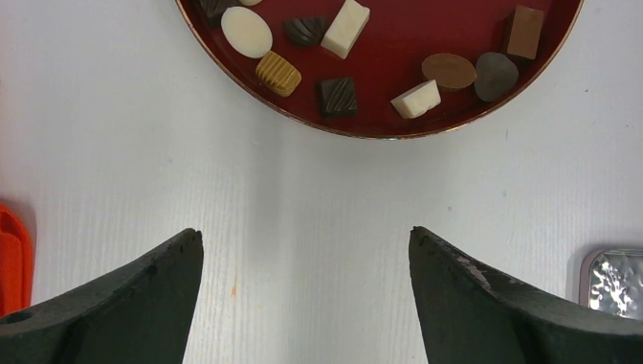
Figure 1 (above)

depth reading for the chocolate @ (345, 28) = 285 mm
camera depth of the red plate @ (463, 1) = 308 mm
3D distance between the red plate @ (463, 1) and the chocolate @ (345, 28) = 96 mm
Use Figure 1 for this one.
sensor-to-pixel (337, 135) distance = 299 mm
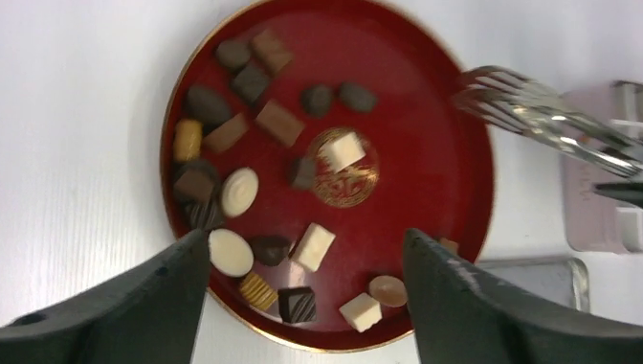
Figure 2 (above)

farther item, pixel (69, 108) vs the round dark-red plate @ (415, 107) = the round dark-red plate @ (415, 107)
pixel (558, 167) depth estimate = 466 mm
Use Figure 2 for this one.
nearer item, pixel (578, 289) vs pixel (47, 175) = pixel (47, 175)
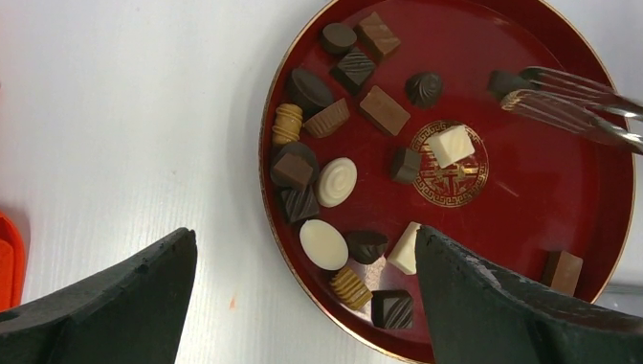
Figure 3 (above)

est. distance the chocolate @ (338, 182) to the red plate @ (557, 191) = 191 mm
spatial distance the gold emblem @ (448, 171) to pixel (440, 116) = 44 mm
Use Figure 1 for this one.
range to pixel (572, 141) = 316 mm
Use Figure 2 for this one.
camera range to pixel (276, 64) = 331 mm
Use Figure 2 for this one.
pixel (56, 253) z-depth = 280 mm
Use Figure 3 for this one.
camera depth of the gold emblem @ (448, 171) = 330 mm
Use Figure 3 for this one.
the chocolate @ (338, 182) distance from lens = 300 mm
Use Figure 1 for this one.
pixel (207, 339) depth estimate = 285 mm
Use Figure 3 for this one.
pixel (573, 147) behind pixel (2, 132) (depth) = 84 mm
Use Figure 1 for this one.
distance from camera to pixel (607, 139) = 318 mm
